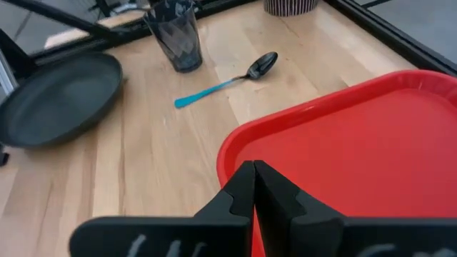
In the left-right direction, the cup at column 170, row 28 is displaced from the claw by four inches left.
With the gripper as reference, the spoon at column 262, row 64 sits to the right.
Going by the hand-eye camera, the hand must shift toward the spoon up.
